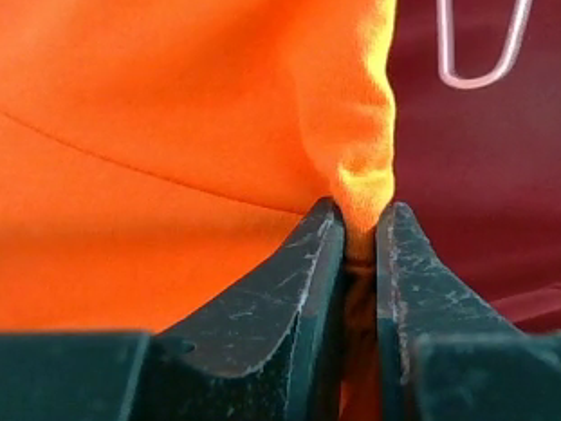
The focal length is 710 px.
(1) So how far is pixel x=195, y=89 from the dark red shirt seen at x=531, y=163? (in centimeters)
Solution: ~36cm.
(2) Between pixel x=543, y=299 and pixel x=381, y=172, what's the distance? (in centimeters)
Solution: ~32cm.
(3) is the dark red shirt seen at x=531, y=163 further away than 30cm from cam
Solution: Yep.
(4) What's the depth of pixel x=381, y=172 in this frame? (in centimeters)
Solution: ~13cm.
(5) I want to know how far pixel x=543, y=299 is from the camera. (in centimeters)
Solution: ~41cm.
(6) Distance of pixel x=361, y=324 from the lens? (in centimeters)
Solution: ~13cm.
